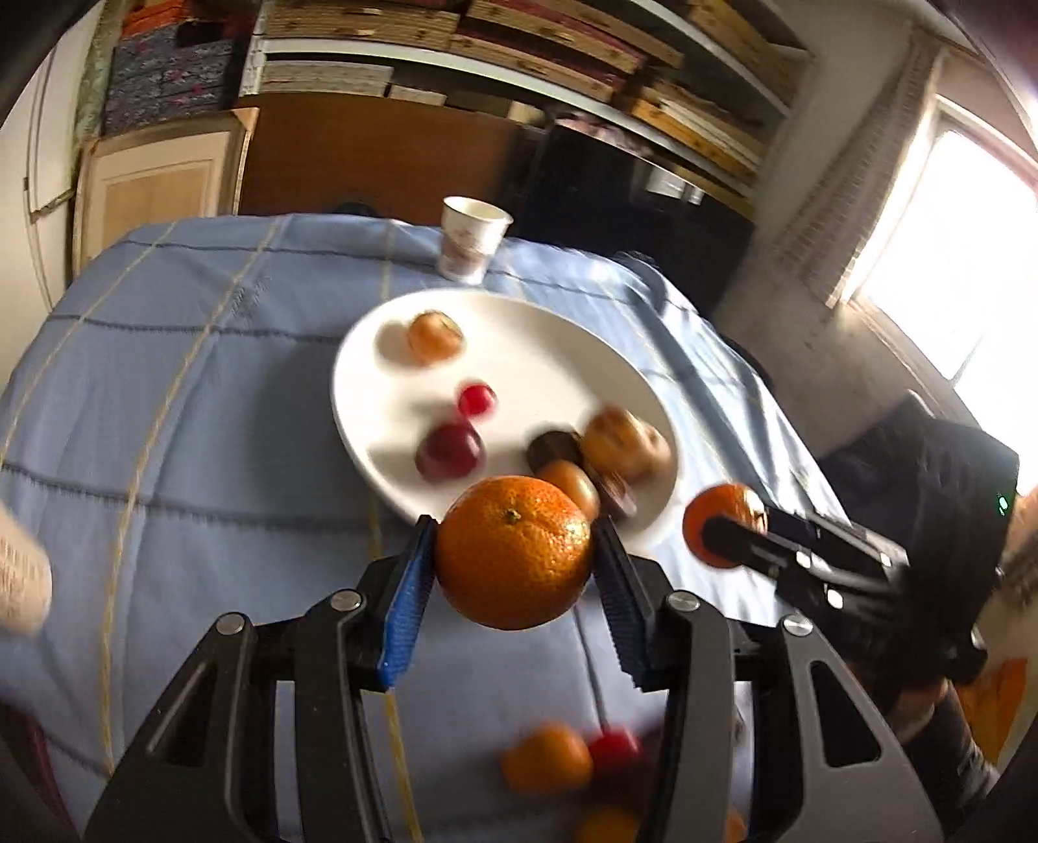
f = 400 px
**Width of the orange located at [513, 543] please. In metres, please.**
Around 0.043 m, I'd say.

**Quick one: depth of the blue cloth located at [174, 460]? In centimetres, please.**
Approximately 17.9 cm.

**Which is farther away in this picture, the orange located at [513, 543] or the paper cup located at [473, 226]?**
Farther: the paper cup

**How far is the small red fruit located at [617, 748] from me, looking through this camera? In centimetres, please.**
13.9 cm, roughly.

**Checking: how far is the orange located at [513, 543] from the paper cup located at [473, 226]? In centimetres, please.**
Somewhere around 36.8 cm.

